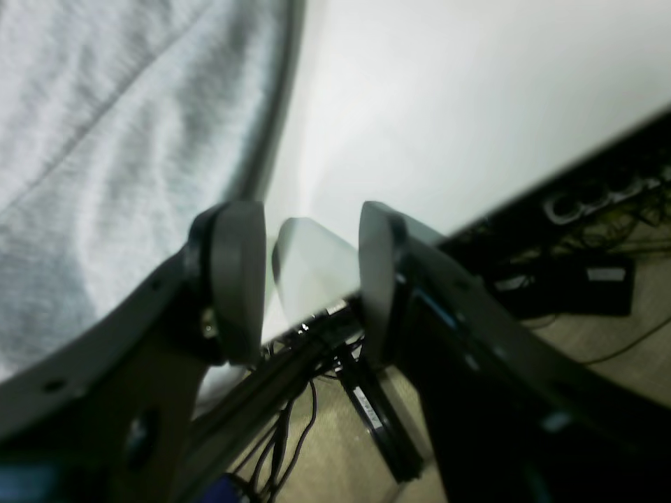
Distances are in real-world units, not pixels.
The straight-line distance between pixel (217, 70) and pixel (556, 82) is 113 mm.
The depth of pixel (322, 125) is 134 mm.
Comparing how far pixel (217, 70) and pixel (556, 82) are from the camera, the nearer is pixel (556, 82).
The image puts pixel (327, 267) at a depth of 139 mm.
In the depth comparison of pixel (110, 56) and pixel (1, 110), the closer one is pixel (110, 56).
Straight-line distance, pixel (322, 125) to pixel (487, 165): 57 mm.
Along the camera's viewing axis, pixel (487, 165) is 117 mm out.
